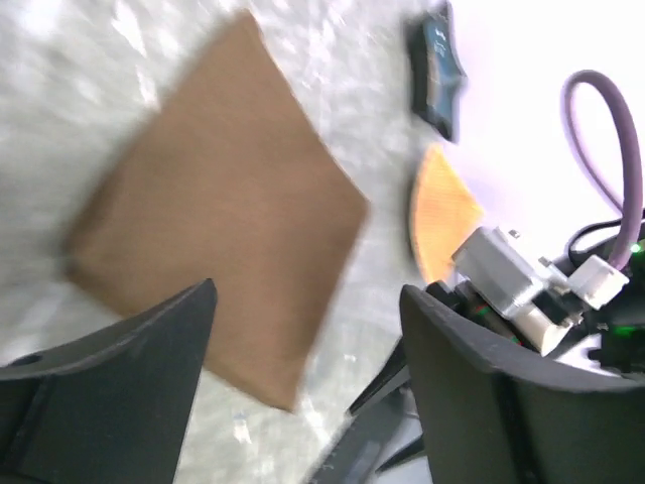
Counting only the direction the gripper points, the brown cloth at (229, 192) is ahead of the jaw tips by 5.5 in.
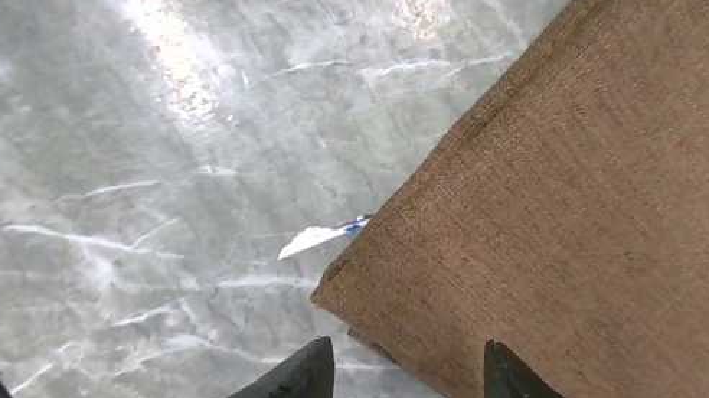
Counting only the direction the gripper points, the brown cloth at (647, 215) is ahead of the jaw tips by 2.3 in.
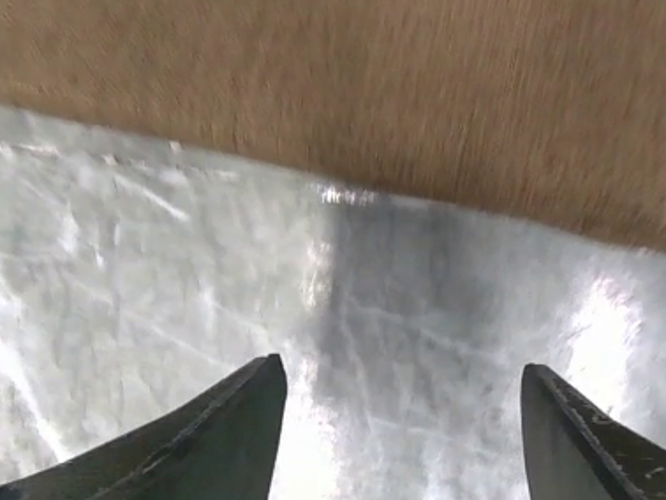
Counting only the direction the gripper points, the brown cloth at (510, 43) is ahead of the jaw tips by 3.6 in.
